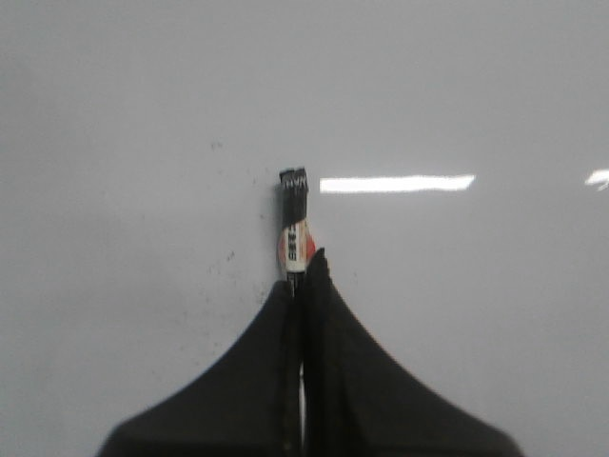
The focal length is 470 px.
estimated depth of the spot at (112,272): 37.5 cm
estimated depth of the spot at (417,188): 38.0 cm
estimated depth of the spot at (198,401): 6.6 cm
estimated depth of the spot at (137,45): 37.1 cm
